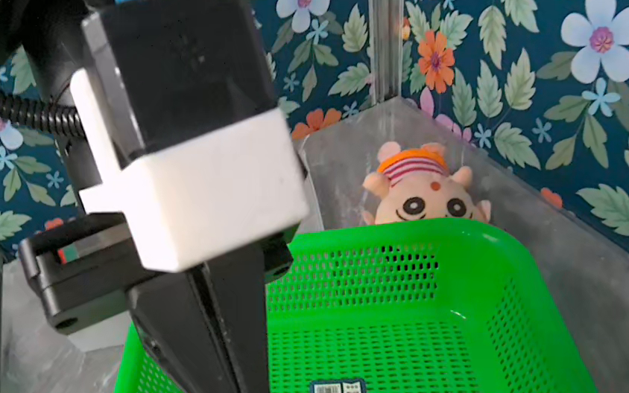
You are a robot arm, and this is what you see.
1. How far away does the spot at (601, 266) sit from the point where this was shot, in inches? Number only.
24.8
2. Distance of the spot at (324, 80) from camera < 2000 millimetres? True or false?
true
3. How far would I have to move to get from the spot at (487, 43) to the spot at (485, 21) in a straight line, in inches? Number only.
1.0
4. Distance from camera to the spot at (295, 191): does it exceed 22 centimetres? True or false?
false
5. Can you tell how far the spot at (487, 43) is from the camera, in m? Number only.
0.744
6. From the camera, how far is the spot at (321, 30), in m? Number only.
0.879
